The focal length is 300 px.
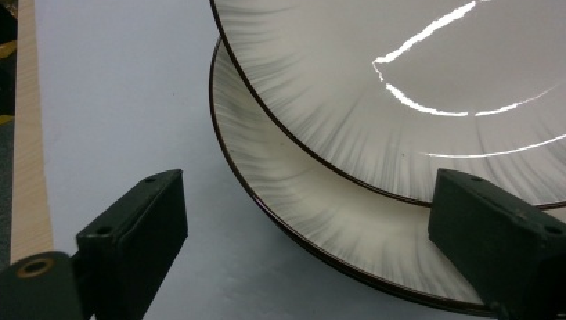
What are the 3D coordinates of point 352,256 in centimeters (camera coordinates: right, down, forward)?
(2.0, 2.8, 8.7)

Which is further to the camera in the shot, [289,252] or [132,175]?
[132,175]

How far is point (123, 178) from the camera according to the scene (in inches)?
6.07

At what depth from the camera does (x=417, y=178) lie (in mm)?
99

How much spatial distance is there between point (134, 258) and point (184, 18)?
188 millimetres

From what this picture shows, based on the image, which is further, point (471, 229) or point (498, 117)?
point (498, 117)

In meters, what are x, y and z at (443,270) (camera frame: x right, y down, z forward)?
(0.040, 0.027, 0.073)

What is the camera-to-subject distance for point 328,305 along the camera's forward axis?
0.373 ft

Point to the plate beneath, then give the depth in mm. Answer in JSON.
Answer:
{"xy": [323, 225], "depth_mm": 98}

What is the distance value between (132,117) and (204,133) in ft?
0.158

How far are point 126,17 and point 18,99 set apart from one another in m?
0.104

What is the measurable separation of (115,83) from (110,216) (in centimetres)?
15.1

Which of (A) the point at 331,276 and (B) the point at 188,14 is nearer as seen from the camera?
(A) the point at 331,276

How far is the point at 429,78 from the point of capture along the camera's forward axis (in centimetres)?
13.2

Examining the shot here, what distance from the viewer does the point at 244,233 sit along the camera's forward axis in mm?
131

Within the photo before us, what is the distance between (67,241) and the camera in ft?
0.468

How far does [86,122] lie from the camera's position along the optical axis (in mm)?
175

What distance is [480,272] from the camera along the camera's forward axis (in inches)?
2.64
